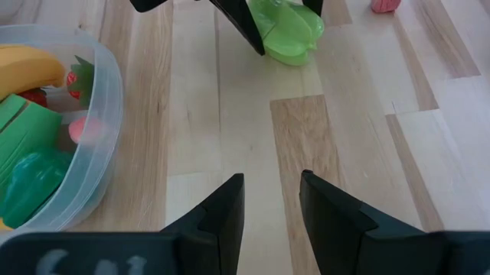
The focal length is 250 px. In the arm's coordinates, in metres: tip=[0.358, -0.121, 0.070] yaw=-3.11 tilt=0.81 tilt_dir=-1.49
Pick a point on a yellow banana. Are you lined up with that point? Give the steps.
Yellow banana: pixel (31, 68)
Spot straight below the gripper: (268, 212)
Gap right in the image ≈ -0.172 m
Gap up in the image ≈ 0.098 m
Image right, in the arm's axes = (cos(yaw), sin(yaw)) = (cos(-3.11), sin(-3.11)) = (-1.000, -0.032)
Image up, in the arm's axes = (-sin(yaw), cos(yaw)) = (0.032, -1.000)
Move = gap right × image right + gap up × image up = -0.172 × (-1.000, -0.032) + 0.098 × (0.032, -1.000) = (0.175, -0.092) m
Target = tip + move = (0.358, -0.121) + (0.175, -0.092) = (0.533, -0.213) m
Length of the move = √(0.175² + (-0.092)²) = 0.198 m
Lined up (within 0.02 m)? 0.198 ≥ 0.02, so no
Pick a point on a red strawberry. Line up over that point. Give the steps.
Red strawberry: pixel (34, 95)
Spot straight below the gripper: (268, 212)
Gap right in the image ≈ -0.183 m
Gap up in the image ≈ 0.089 m
Image right, in the arm's axes = (cos(yaw), sin(yaw)) = (cos(-3.11), sin(-3.11)) = (-1.000, -0.032)
Image up, in the arm's axes = (-sin(yaw), cos(yaw)) = (0.032, -1.000)
Move = gap right × image right + gap up × image up = -0.183 × (-1.000, -0.032) + 0.089 × (0.032, -1.000) = (0.186, -0.083) m
Target = tip + move = (0.358, -0.121) + (0.186, -0.083) = (0.544, -0.204) m
Length of the move = √(0.186² + (-0.083)²) = 0.204 m
Already lined up (within 0.02 m)? 0.204 ≥ 0.02, so no
